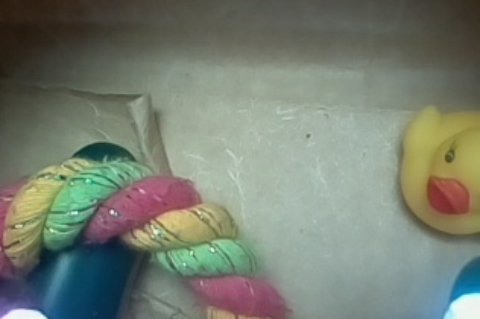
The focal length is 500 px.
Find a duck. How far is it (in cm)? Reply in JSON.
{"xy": [465, 167], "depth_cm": 10.8}
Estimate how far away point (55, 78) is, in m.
0.152
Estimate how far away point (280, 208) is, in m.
0.136
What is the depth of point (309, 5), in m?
0.138
